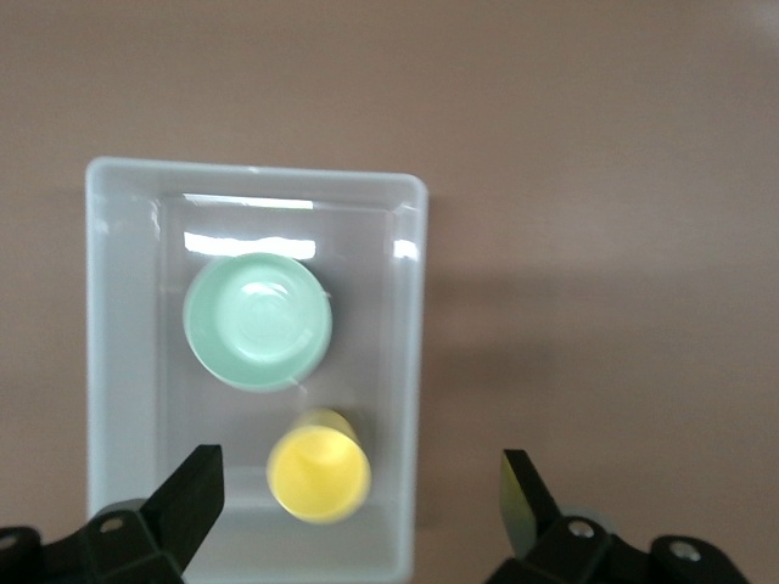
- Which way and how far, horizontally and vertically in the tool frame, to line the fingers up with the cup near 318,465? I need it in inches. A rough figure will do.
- 2 in left; 5 in down.
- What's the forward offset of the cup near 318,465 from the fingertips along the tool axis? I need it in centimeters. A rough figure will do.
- 26 cm.
